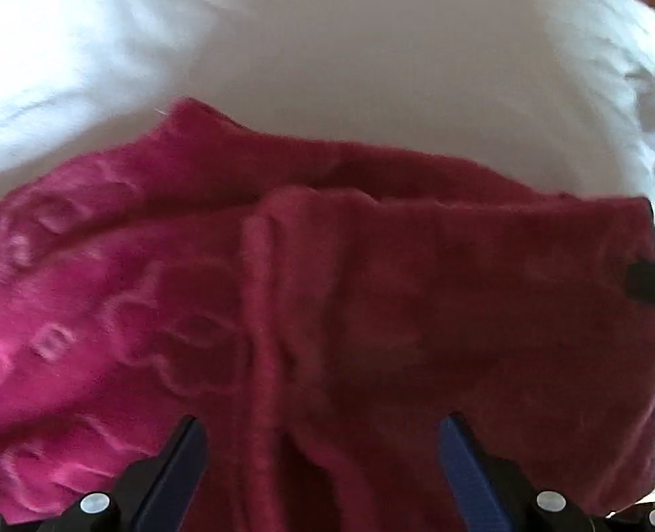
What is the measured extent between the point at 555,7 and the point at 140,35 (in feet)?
1.624

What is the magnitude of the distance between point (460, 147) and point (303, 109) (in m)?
0.129

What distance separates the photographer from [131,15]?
0.285m

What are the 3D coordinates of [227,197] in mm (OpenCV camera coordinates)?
(-51, -35, 206)

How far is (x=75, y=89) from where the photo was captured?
0.265 meters

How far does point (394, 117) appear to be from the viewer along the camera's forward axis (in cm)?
31.4

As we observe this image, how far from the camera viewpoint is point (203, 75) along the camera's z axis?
0.961 ft

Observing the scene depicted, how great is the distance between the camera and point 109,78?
275 mm

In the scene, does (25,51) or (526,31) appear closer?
(25,51)

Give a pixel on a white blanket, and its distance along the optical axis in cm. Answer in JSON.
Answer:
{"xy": [328, 39], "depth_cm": 32.7}

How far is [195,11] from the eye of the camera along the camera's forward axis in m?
0.304

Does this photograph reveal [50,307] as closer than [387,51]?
Yes

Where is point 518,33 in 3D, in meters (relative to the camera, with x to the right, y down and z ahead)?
(0.215, -0.275, 0.386)

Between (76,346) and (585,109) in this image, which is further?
(585,109)

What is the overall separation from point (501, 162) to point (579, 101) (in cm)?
17.6

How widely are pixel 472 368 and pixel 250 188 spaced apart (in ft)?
0.471

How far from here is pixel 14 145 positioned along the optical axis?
0.245 metres

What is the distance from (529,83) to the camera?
36.5 centimetres
